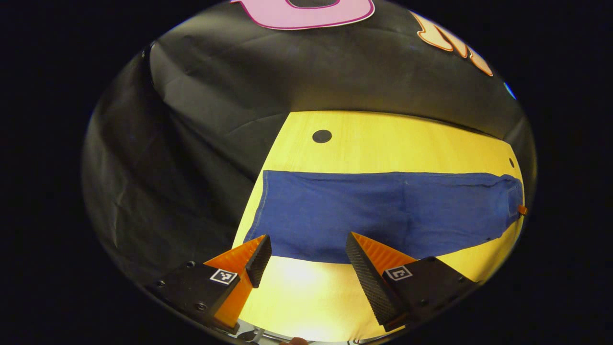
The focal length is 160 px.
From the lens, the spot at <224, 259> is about 8.2 centimeters away.
